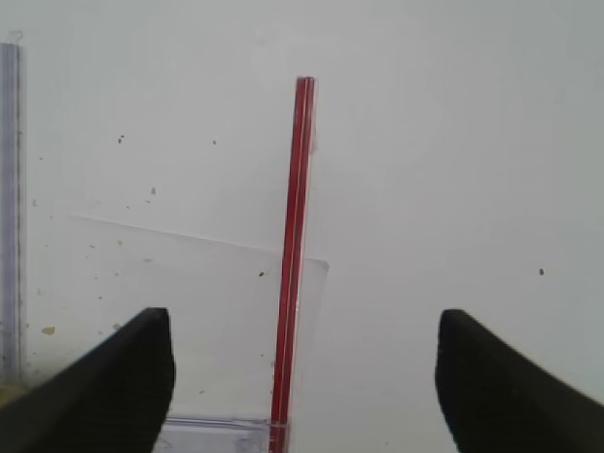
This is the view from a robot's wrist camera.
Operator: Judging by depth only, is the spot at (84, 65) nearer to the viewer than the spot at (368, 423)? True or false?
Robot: true
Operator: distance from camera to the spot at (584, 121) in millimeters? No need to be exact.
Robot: roughly 278 mm
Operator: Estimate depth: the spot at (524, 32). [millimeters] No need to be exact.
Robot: roughly 269 mm
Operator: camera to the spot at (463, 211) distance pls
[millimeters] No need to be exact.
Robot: roughly 286 mm
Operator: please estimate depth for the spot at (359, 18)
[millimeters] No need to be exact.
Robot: roughly 265 mm
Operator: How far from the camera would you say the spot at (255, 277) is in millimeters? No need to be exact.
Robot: roughly 290 mm
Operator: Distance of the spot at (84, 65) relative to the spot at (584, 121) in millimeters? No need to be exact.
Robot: roughly 289 mm
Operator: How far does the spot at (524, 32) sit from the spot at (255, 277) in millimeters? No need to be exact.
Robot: roughly 211 mm
